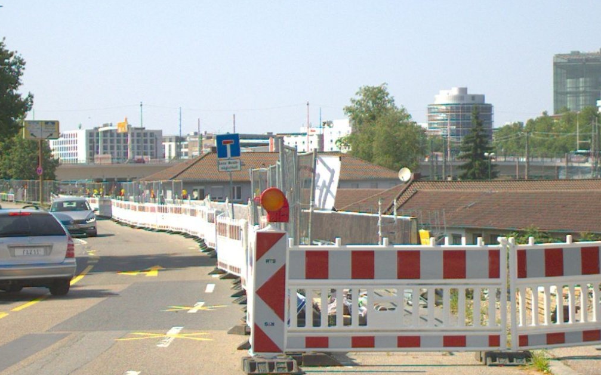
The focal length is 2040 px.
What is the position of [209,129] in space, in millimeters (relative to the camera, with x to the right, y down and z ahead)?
(-2291, -1446, 51342)

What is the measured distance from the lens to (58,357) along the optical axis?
62.7 feet

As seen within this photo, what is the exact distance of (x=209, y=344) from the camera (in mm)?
20444

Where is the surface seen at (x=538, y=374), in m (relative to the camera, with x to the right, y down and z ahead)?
(2.00, 1.57, 17.16)

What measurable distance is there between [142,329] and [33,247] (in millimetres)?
8322

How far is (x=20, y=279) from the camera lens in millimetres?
30823

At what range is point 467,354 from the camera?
18.7m

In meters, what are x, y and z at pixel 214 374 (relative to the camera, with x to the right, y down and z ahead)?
(-0.71, 1.54, 16.96)

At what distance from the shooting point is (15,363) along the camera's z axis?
1839 cm

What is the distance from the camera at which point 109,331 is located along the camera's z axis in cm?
2238

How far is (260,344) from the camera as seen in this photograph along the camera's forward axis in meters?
19.7

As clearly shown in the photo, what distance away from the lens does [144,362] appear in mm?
18186

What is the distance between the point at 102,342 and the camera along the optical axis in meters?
20.7
